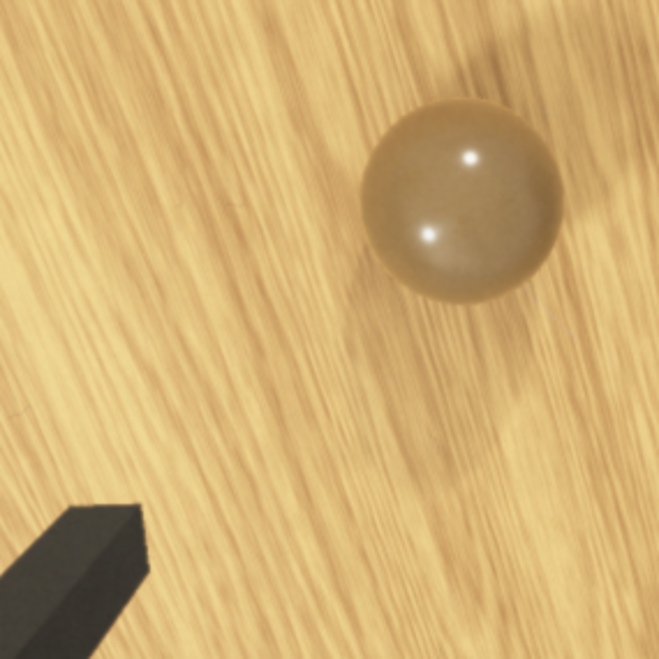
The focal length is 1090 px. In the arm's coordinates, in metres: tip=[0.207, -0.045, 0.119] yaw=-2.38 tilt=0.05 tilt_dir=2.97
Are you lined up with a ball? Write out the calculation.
Ball: at (461, 202)
Going straight down, the gripper lands at: (429, 299)
Offset right in the image ≈ 0.011 m
Offset up in the image ≈ 0.030 m
Image right, in the arm's axes = (cos(yaw), sin(yaw)) = (cos(-2.38), sin(-2.38)) = (-0.724, -0.690)
Image up, in the arm's axes = (-sin(yaw), cos(yaw)) = (0.690, -0.724)
Move = offset right × image right + offset up × image up = 0.011 × (-0.724, -0.690) + 0.030 × (0.690, -0.724) = (0.013, -0.029) m
New position = tip + move = (0.207, -0.045) + (0.013, -0.029) = (0.220, -0.074) m
Length of the move = √(0.013² + (-0.029)²) = 0.032 m
Lined up (within 0.02 m)? 0.032 ≥ 0.02, so no
